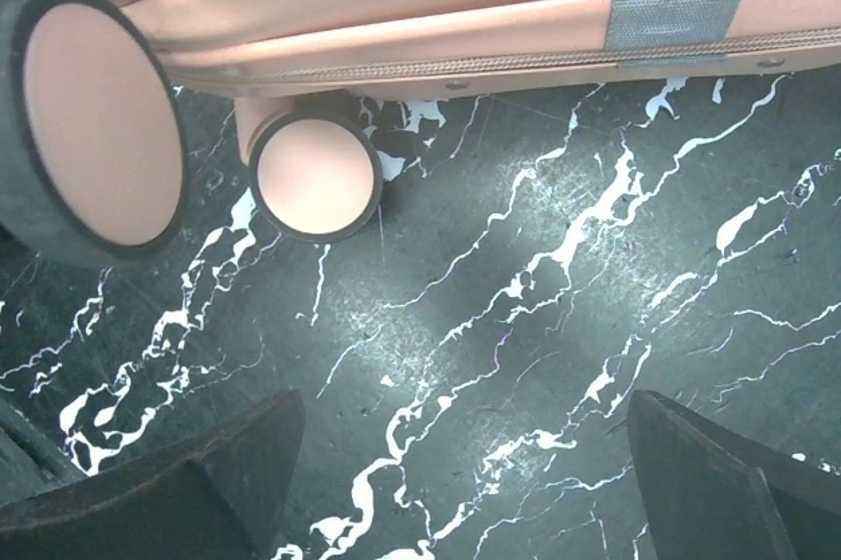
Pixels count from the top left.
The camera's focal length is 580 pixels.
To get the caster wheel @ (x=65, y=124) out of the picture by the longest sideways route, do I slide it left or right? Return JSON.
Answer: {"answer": "right"}
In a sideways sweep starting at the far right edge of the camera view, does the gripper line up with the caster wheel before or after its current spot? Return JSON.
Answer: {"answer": "after"}
